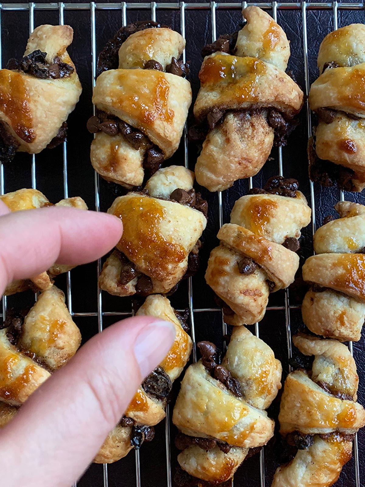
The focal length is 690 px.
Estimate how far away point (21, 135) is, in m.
0.26
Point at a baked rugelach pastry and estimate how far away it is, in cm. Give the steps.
Location: (245, 100)
Edges: (224, 188), (265, 12)
Apparent size = sqrt((265 - 224)^2 + (188 - 12)^2) = 181 px
Actual size: about 6.8 cm
Distance = focal length * actual size / apparent size = 690 * 6.8 / 181 = 25.9 cm
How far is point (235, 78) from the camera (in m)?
0.26
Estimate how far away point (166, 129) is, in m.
0.26
